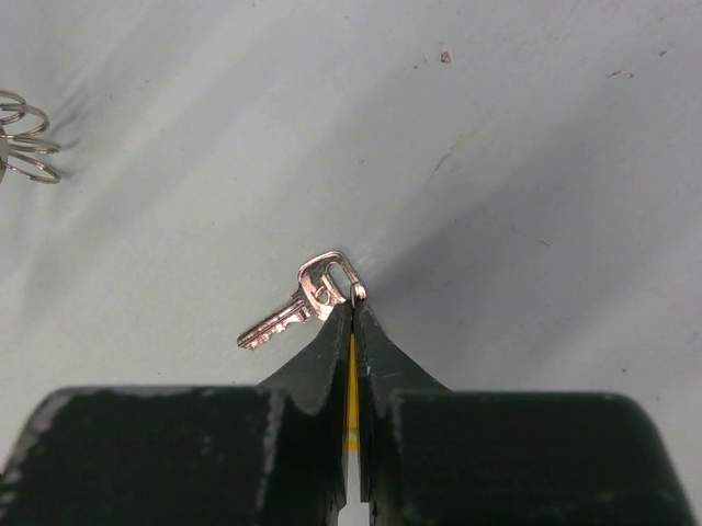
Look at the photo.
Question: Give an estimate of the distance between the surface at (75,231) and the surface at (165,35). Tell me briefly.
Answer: The Euclidean distance from the surface at (75,231) to the surface at (165,35) measures 0.086 m.

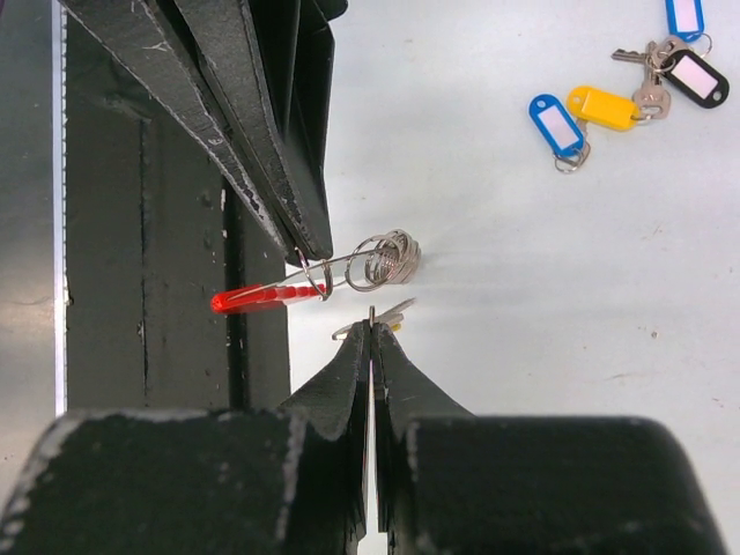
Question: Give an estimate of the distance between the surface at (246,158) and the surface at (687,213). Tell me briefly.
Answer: The Euclidean distance from the surface at (246,158) to the surface at (687,213) measures 0.306 m.

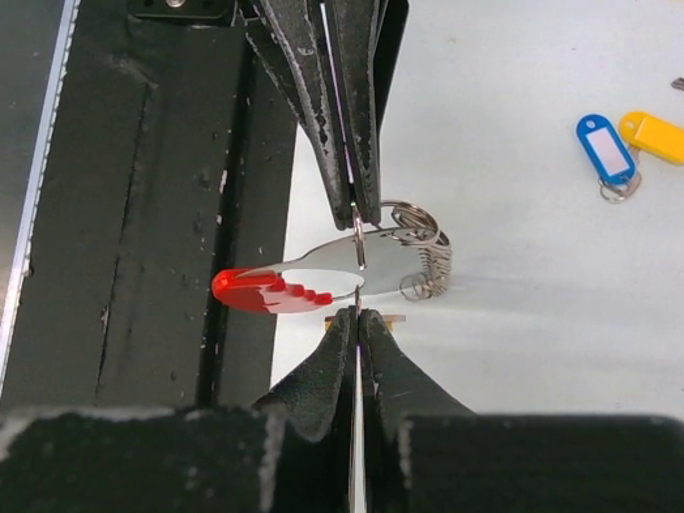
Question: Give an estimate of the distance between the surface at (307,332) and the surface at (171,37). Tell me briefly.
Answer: The Euclidean distance from the surface at (307,332) to the surface at (171,37) measures 0.217 m.

